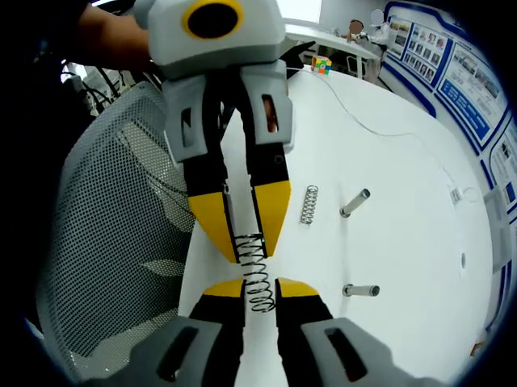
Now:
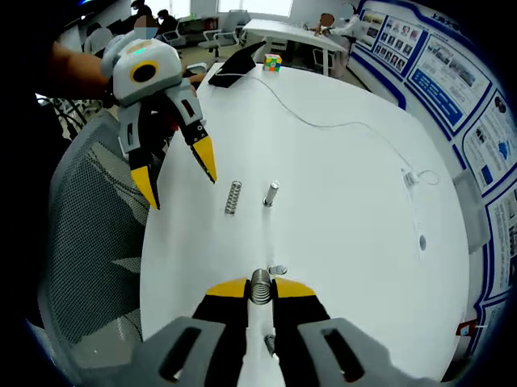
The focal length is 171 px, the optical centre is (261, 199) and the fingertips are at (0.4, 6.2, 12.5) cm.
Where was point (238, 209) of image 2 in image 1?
[315, 219]
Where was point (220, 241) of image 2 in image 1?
[294, 256]
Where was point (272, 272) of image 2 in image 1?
[360, 291]
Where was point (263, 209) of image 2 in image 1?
[341, 220]
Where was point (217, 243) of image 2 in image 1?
[291, 258]
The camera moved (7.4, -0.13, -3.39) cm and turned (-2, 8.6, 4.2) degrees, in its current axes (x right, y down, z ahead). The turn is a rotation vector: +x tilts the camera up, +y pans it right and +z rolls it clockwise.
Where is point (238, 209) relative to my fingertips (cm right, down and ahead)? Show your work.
Same point in image 1: (315, 219)
Lens distortion: small
Without the rotation = (315, 219) rotated by (2, -8.6, -4.2) degrees = (289, 209)
Parallax in x = 289 - 238 = 51 px
Pixels from centre = 289 - 261 = 28 px
Depth = (focal length * move right - pixels from centre * move ahead) / parallax = (171 * 7.4 - 28 * (-3.39)) / 51 = (1265.4 - (-94.92)) / 51 = 1360.32 / 51 = 26.7 cm
Right of the camera = (x - centre x) * depth / focal length = (238 - 261) * 26.7 / 171 = -3.6 cm
Down from the camera = (y - centre y) * depth / focal length = (209 - 199) * 26.7 / 171 = 1.6 cm
From the fingertips = (right, down, depth) - fingertips = (-3.6, 1.6, 26.7) - (0.4, 6.2, 12.5) = (-4.0, -4.6, 14.2) cm
Would the fingertips close on that exact spot? no
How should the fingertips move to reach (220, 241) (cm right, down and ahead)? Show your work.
Same point in image 1: (294, 256)
Lens distortion: too large to triangulate
Depth ~ 23.4 cm
Right of the camera ~ -5.9 cm
Down from the camera ~ 6.0 cm
From the fingertips = (right, down, depth) - fingertips = (-5.9, 6.0, 23.4) - (0.4, 6.2, 12.5) = (-6.3, -0.2, 10.9) cm
Would the fingertips close on that exact spot? no
